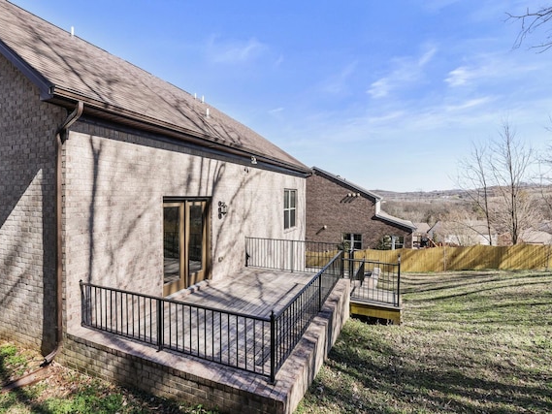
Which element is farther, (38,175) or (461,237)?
(461,237)

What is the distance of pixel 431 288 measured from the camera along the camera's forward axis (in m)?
12.7

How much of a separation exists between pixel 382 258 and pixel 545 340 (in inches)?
441

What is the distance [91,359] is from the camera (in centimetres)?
446

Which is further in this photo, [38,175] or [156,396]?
[38,175]

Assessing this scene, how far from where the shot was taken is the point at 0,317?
17.6 feet

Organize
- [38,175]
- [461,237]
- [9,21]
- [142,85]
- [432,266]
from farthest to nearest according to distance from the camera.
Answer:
[461,237], [432,266], [142,85], [9,21], [38,175]

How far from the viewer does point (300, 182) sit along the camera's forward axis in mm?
15787

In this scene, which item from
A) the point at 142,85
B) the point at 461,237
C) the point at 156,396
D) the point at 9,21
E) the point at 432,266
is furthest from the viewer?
the point at 461,237

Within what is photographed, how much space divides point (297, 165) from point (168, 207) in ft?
29.2

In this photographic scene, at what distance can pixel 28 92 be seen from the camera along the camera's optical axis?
4.88 metres

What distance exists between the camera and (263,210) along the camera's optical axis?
433 inches

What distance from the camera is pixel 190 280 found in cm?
723

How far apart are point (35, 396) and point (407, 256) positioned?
17171 mm

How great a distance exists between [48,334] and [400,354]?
640 centimetres

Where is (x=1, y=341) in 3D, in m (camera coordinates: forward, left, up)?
(5.34, 4.94, -2.42)

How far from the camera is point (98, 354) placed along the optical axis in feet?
14.4

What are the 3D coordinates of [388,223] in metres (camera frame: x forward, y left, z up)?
(18.65, -7.21, -1.05)

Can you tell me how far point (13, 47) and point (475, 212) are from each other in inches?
1960

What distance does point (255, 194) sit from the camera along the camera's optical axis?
10371 mm

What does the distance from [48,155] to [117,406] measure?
152 inches

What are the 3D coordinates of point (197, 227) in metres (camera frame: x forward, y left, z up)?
(7.59, 2.03, -0.52)

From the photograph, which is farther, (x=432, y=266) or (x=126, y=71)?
(x=432, y=266)
